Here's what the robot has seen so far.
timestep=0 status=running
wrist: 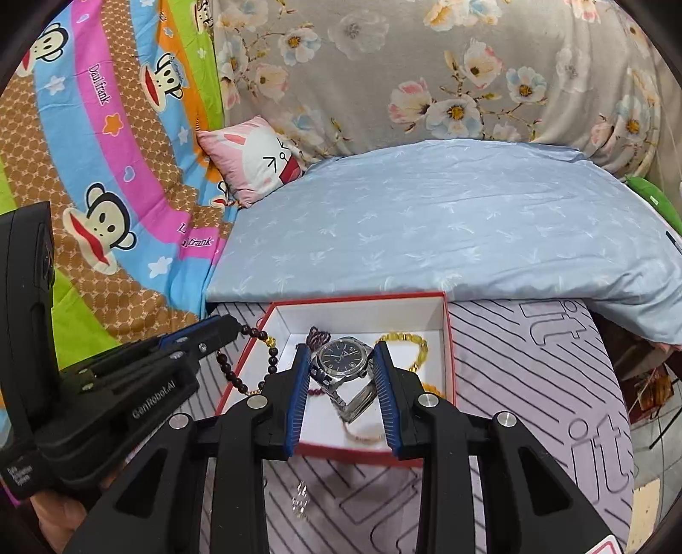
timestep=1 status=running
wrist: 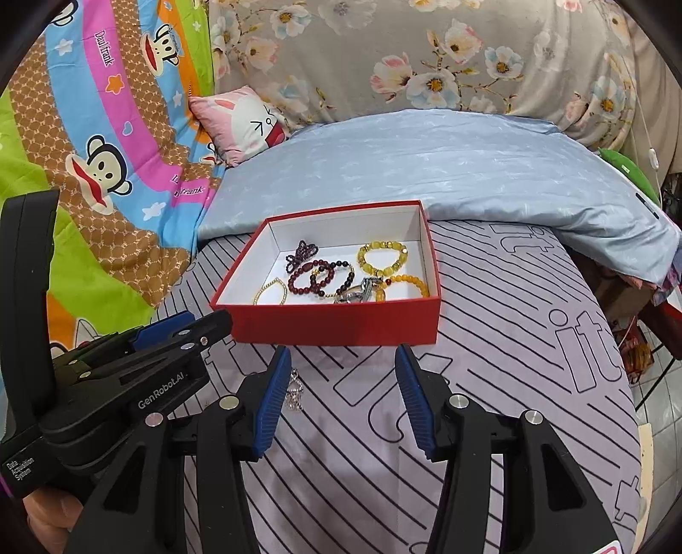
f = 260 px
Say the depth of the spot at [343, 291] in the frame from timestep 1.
322 mm
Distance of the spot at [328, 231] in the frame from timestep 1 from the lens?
382 mm
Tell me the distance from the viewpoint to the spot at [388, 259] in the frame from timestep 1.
351 mm
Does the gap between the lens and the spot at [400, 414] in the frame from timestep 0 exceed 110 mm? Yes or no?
No
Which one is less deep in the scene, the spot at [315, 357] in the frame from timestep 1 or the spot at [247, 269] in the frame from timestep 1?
The spot at [315, 357] in the frame from timestep 1
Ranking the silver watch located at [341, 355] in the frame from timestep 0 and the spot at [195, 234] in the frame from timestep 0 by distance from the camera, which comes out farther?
The spot at [195, 234] in the frame from timestep 0
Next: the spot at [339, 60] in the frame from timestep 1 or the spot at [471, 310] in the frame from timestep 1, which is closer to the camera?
The spot at [471, 310] in the frame from timestep 1
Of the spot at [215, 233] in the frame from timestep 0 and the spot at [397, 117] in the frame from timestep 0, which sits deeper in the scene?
The spot at [397, 117] in the frame from timestep 0
